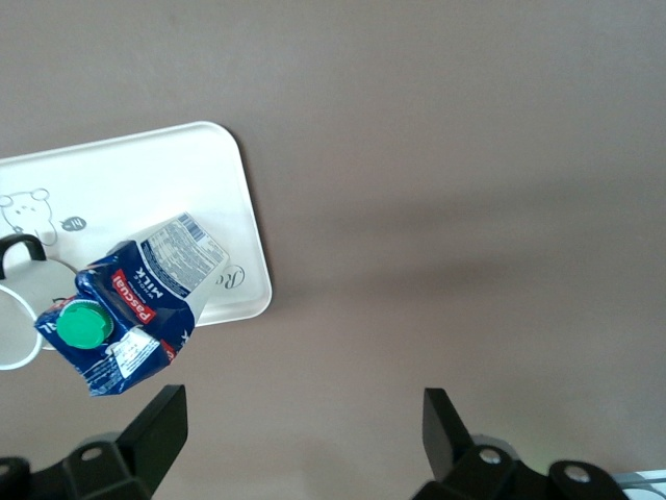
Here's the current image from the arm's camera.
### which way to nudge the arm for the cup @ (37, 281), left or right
left

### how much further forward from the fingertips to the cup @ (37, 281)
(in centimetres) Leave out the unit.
24.8

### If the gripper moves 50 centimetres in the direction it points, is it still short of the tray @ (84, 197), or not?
no

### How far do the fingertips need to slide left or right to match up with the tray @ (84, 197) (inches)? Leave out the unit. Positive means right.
-10.2

